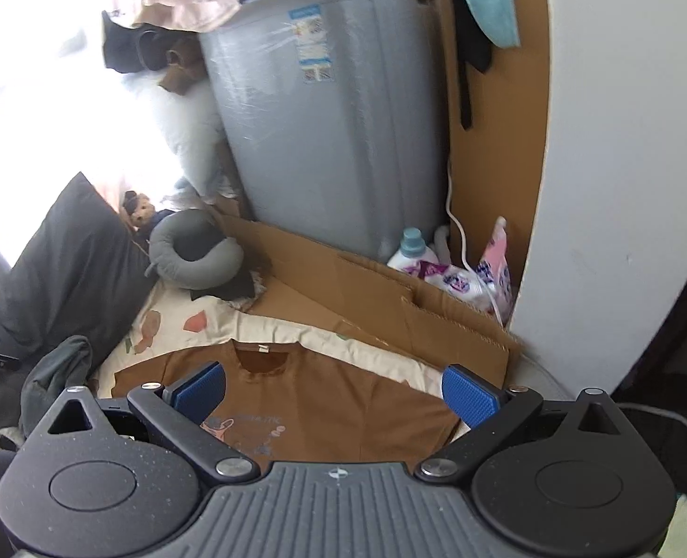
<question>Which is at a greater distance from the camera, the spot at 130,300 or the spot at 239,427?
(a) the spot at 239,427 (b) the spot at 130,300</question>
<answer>(b)</answer>
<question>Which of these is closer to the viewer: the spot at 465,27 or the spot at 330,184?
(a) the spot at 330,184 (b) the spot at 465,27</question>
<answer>(b)</answer>
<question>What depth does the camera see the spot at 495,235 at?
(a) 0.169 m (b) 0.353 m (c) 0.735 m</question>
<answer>(c)</answer>
